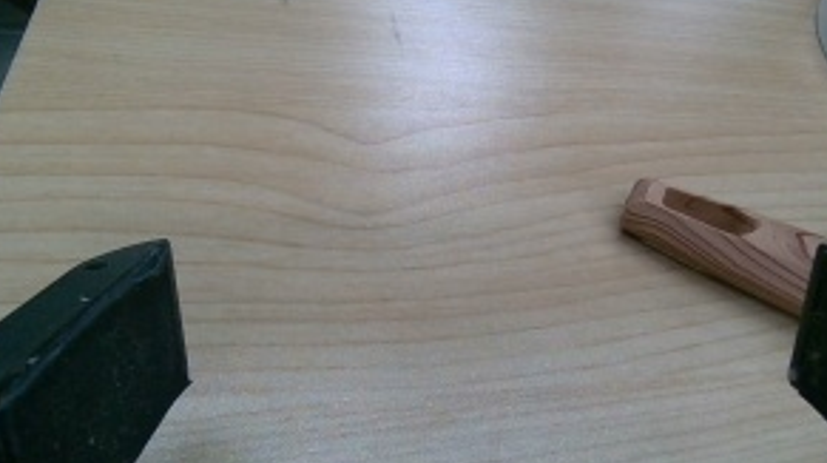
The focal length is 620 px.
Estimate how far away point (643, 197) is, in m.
0.150
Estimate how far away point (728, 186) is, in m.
0.174
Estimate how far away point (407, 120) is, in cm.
16.9
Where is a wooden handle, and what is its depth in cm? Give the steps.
Position in the image: (734, 245)
Endpoints: (708, 272), (732, 205)
Size in the image = sqrt((732 - 708)**2 + (272 - 205)**2) = 71 px
True size ~ 1.7 cm
Distance = focal length * true size / size in the image = 620 * 1.7 / 71 = 14.8 cm
